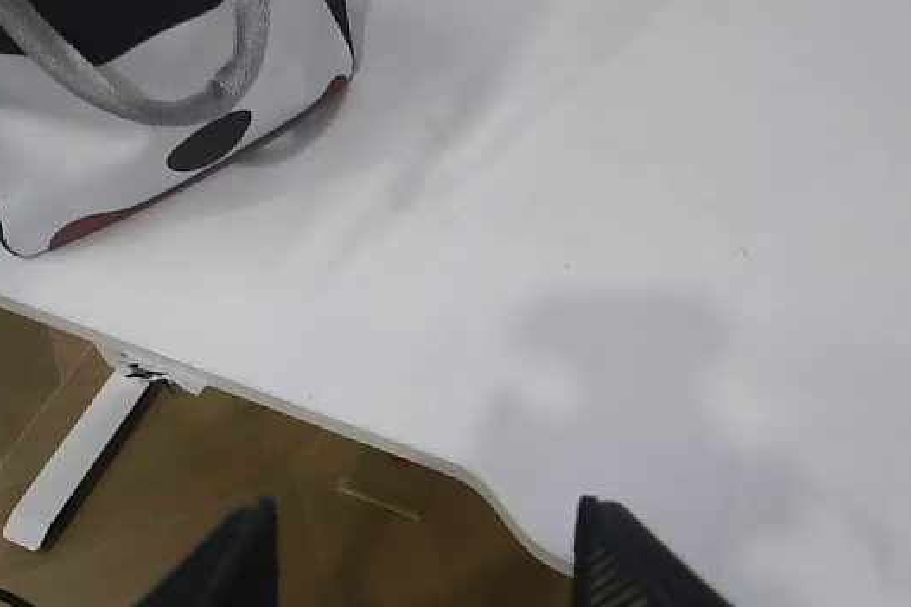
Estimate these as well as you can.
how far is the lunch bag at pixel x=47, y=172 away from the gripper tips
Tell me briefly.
The distance separating the lunch bag at pixel x=47, y=172 from the fingertips is 0.392 m.
